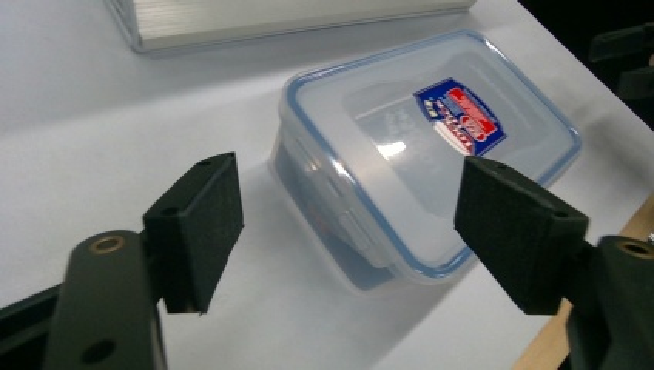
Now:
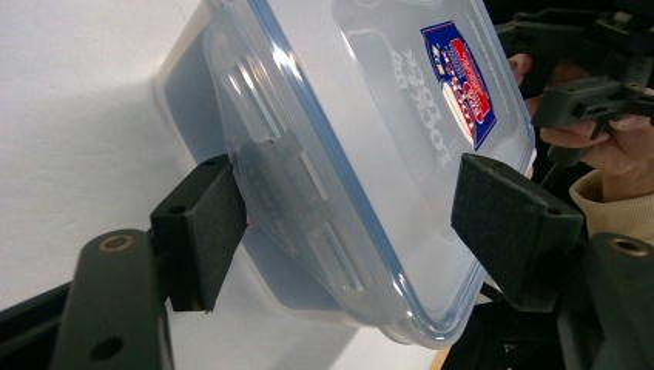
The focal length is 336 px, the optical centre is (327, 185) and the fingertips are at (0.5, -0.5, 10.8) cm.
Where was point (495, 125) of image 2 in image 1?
[506, 140]
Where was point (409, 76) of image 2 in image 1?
[401, 124]
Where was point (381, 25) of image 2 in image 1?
[380, 103]
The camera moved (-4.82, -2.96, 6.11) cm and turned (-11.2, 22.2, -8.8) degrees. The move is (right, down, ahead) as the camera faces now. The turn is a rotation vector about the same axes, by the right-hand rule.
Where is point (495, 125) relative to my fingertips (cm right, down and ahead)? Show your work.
In image 1: (506, 140)
Lens distortion: small
Without the rotation = (506, 140) rotated by (11.2, -22.2, 8.8) degrees = (374, 96)
Parallax in x = 374 − 495 = -121 px
Pixels from centre = 374 − 327 = 47 px
Depth = (focal length × move right − pixels from centre × move ahead) ÷ parallax = (336 × (-4.82) − 47 × 6.11) ÷ (-121) = (-1619.52 − 287.17) ÷ (-121) = -1906.69 ÷ (-121) = 15.8 cm
Right of the camera = (x − centre x) × depth ÷ focal length = (495 − 327) × 15.8 ÷ 336 = 7.9 cm
Down from the camera = (y − centre y) × depth ÷ focal length = (125 − 185) × 15.8 ÷ 336 = -2.8 cm
Offset = (right, down, depth) − fingertips = (7.9, -2.8, 15.8) − (0.5, -0.5, 10.8) = (7.4, -2.3, 5.0) cm
Between the fingers? no
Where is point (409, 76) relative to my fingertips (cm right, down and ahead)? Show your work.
In image 1: (401, 124)
Lens distortion: small
Without the rotation = (401, 124) rotated by (11.2, -22.2, 8.8) degrees = (284, 56)
Parallax in x = 284 − 409 = -125 px
Pixels from centre = 284 − 327 = -43 px
Depth = (focal length × move right − pixels from centre × move ahead) ÷ parallax = (336 × (-4.82) − (-43) × 6.11) ÷ (-125) = (-1619.52 − (-262.73)) ÷ (-125) = -1356.79 ÷ (-125) = 10.9 cm
Right of the camera = (x − centre x) × depth ÷ focal length = (409 − 327) × 10.9 ÷ 336 = 2.7 cm
Down from the camera = (y − centre y) × depth ÷ focal length = (76 − 185) × 10.9 ÷ 336 = -3.5 cm
Offset = (right, down, depth) − fingertips = (2.7, -3.5, 10.9) − (0.5, -0.5, 10.8) = (2.2, -3.0, 0.1) cm
Between the fingers? no
